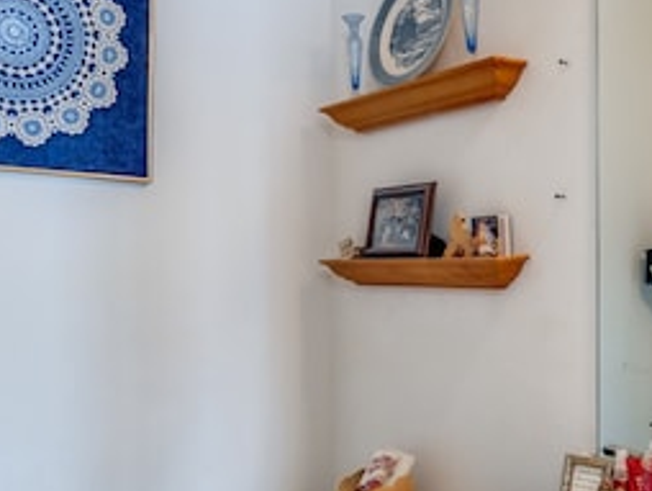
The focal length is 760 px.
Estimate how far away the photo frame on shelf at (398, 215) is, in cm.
167.5
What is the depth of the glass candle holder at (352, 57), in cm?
177.6
